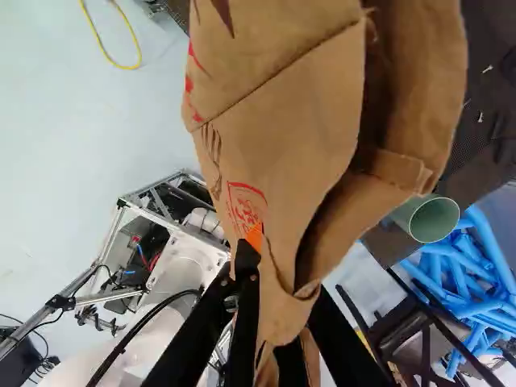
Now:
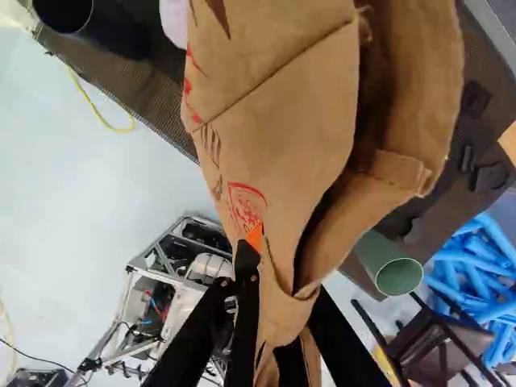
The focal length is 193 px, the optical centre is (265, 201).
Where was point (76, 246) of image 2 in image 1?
[56, 192]
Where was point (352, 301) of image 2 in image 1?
[337, 286]
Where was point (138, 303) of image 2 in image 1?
[123, 248]
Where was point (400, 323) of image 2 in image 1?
[378, 314]
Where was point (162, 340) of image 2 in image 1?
[146, 290]
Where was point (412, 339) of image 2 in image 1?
[393, 325]
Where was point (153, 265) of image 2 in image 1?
[148, 206]
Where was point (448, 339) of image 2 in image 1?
[432, 325]
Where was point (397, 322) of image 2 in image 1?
[376, 312]
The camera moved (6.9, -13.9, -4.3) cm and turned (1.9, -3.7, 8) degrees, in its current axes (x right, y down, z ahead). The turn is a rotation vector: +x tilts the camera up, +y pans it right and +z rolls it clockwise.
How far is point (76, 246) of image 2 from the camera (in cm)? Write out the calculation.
Same point in image 1: (56, 192)
Lens distortion: too large to triangulate
Estimated depth ≈ 120.5 cm
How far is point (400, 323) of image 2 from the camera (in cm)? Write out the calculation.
Same point in image 1: (378, 314)
Lens distortion: small
Without the rotation = (378, 314) rotated by (-1.9, 3.7, -8) degrees = (414, 309)
Parallax in x = 414 − 400 = 14 px
Pixels from centre = 414 − 265 = 149 px
Depth = (focal length × move right − pixels from centre × move ahead) ÷ parallax = (193 × 6.9 − 149 × (-4.3)) ÷ 14 = (1331.7 − (-640.7)) ÷ 14 = 1972.4 ÷ 14 = 140.9 cm
